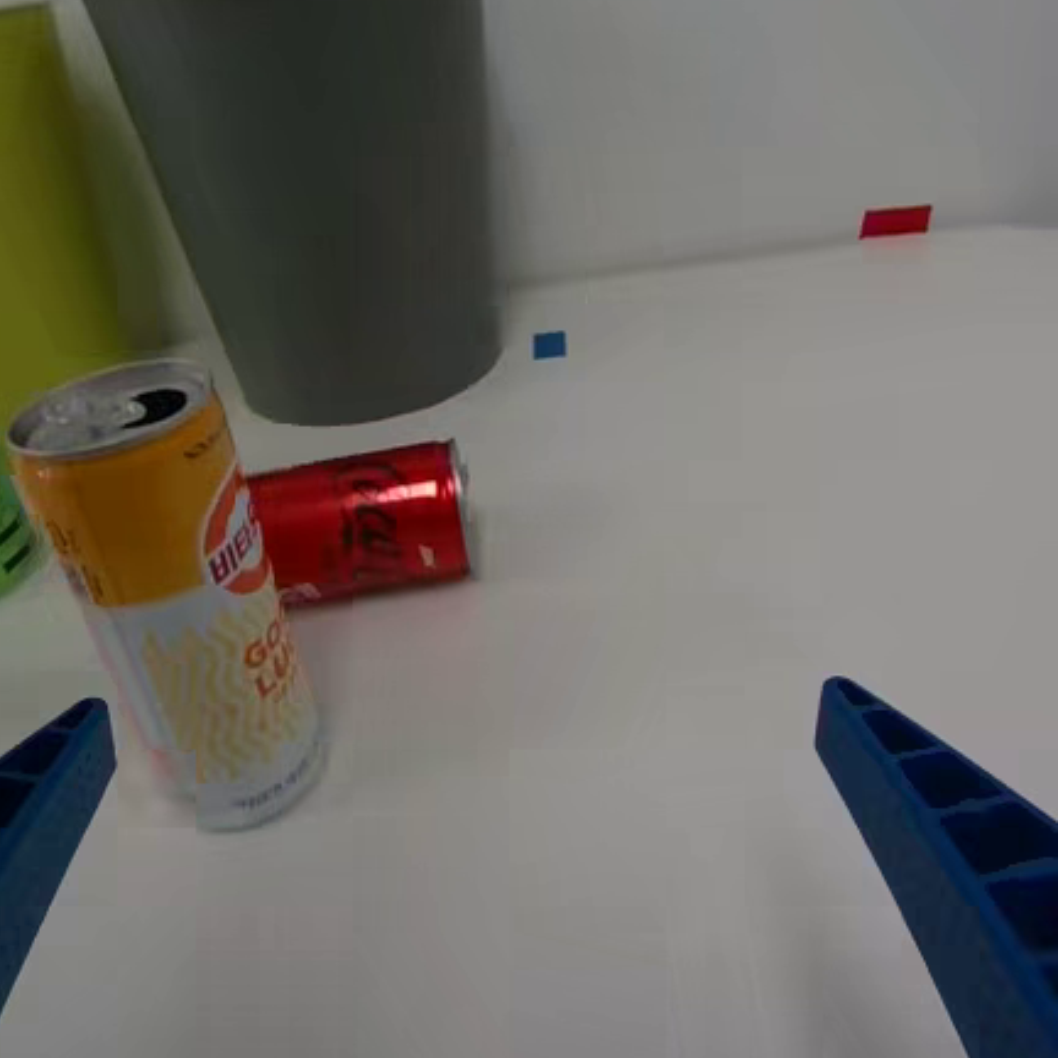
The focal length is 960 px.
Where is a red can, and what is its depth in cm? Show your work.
Pixel: (402, 515)
Opposite edges: (353, 456), (376, 588)
Size in pixels = √((376 − 353)² + (588 − 456)²) = 134 px
Actual size ≈ 5.1 cm
Distance from the camera = focal length × actual size / size in pixels = 960 × 5.1 / 134 = 36.5 cm
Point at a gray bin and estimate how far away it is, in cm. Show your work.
Pixel: (324, 167)
Opposite edges: (172, 215), (486, 159)
Size in pixels = √((486 − 172)² + (215 − 159)²) = 319 px
Actual size ≈ 16.2 cm
Distance from the camera = focal length × actual size / size in pixels = 960 × 16.2 / 319 = 48.8 cm
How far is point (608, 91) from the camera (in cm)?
59.5
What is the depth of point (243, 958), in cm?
24.8
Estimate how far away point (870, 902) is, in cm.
23.5
